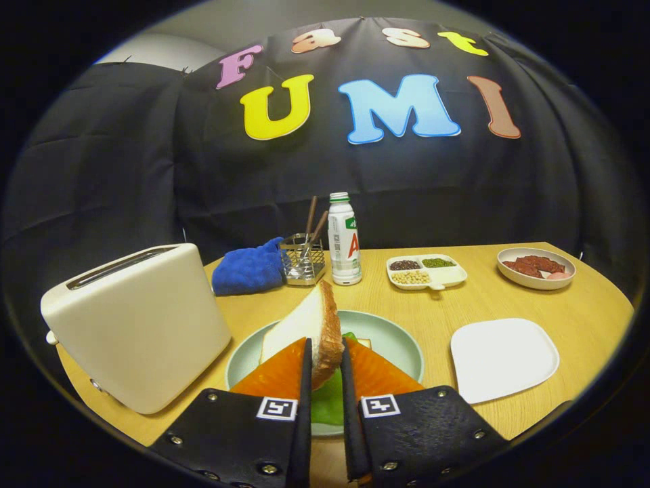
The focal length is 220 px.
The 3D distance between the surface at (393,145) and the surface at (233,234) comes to 70.1 centimetres.
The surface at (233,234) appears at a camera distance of 85.5 centimetres.
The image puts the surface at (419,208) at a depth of 62.0 centimetres.
